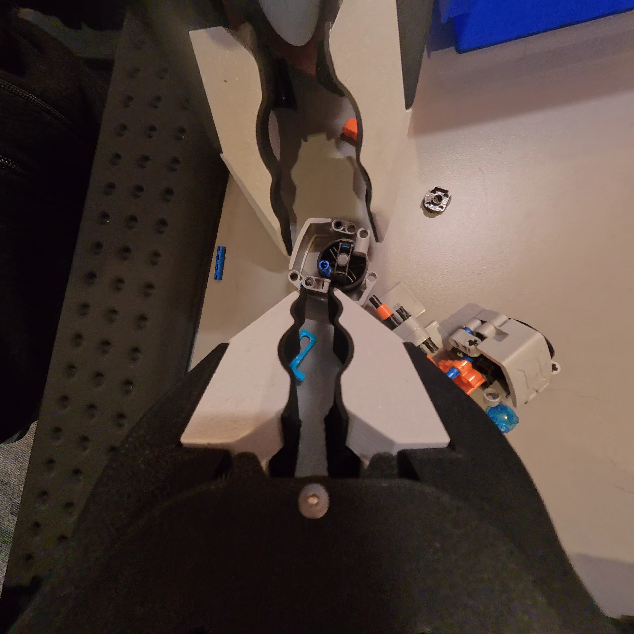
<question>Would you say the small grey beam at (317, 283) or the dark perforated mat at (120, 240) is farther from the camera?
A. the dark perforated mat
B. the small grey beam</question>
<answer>A</answer>
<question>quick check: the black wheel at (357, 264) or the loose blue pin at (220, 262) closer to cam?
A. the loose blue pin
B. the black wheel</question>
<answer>B</answer>
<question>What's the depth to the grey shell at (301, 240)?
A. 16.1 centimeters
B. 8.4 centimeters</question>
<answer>A</answer>
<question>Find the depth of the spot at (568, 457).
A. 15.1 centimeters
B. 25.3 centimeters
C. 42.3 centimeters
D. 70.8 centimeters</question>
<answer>A</answer>
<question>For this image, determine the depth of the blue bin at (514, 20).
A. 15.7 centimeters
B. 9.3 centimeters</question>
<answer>A</answer>
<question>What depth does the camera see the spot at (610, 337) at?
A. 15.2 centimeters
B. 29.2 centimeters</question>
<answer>A</answer>
